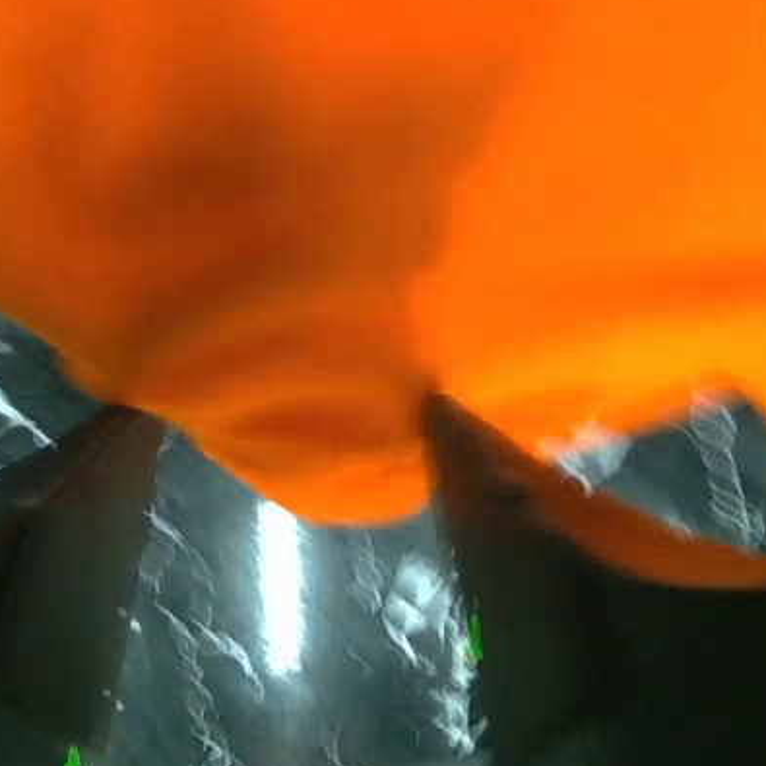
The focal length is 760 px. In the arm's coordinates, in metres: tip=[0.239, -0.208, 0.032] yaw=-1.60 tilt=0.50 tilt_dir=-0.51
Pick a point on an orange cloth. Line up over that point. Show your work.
Orange cloth: at (311, 132)
Where the gripper would land: (282, 400)
Offset right in the picture ≈ 0.005 m
Offset up in the picture ≈ 0.053 m
Picture right, in the arm's axes = (cos(yaw), sin(yaw)) = (cos(-1.60), sin(-1.60)) = (-0.029, -1.000)
Picture up, in the arm's axes = (-sin(yaw), cos(yaw)) = (1.000, -0.029)
Move = offset right × picture right + offset up × picture up = 0.005 × (-0.029, -1.000) + 0.053 × (1.000, -0.029) = (0.053, -0.007) m
New position = tip + move = (0.239, -0.208) + (0.053, -0.007) = (0.292, -0.215) m
Length of the move = √(0.053² + (-0.007)²) = 0.053 m
Already lined up (within 0.02 m)? 0.053 ≥ 0.02, so no
